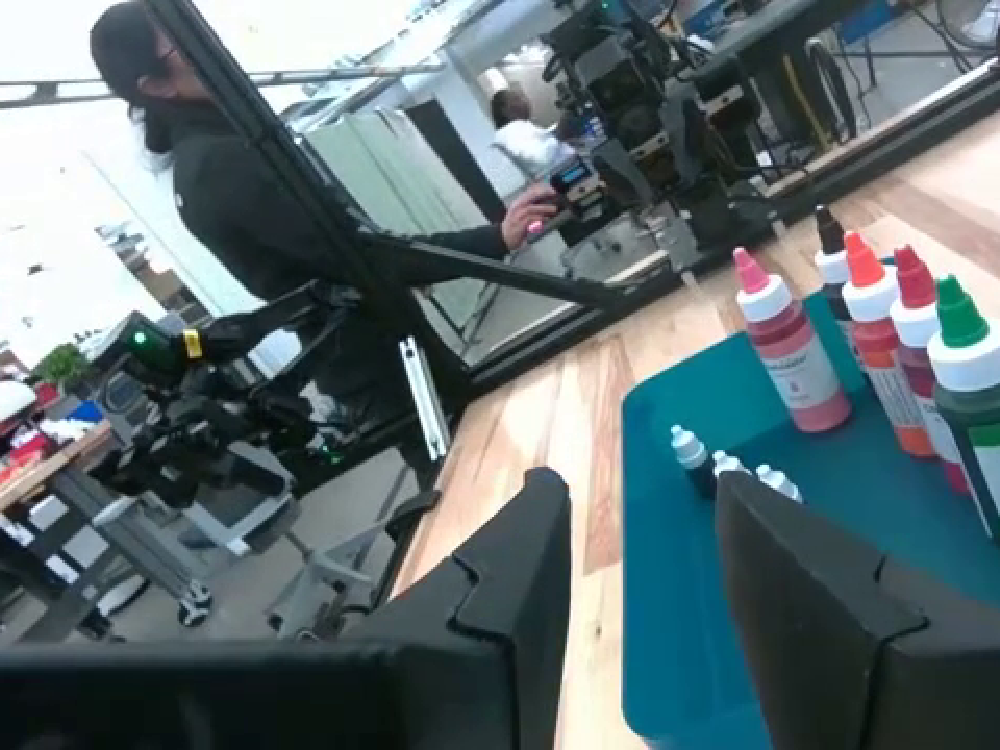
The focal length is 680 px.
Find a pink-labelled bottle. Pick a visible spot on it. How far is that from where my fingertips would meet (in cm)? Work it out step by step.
Where the fingertips would meet: pixel (645, 494), depth: about 10.9 cm
Pink-labelled bottle: pixel (782, 334), depth: about 37.6 cm
Ahead = object depth - fingertip depth = 37.6 - 10.9 = 26.7 cm
Right of the fingertips: about 10.2 cm
Down from the fingertips: about -4.3 cm
Total distance = sqrt(ahead^2 + right^2 + down^2) = sqrt(26.7^2 + 10.2^2 + (-4.3)^2) = 28.9 cm
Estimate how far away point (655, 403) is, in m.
0.435
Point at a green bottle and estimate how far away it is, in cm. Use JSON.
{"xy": [986, 394], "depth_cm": 23.4}
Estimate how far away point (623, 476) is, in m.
0.354
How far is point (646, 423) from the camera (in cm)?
43.5
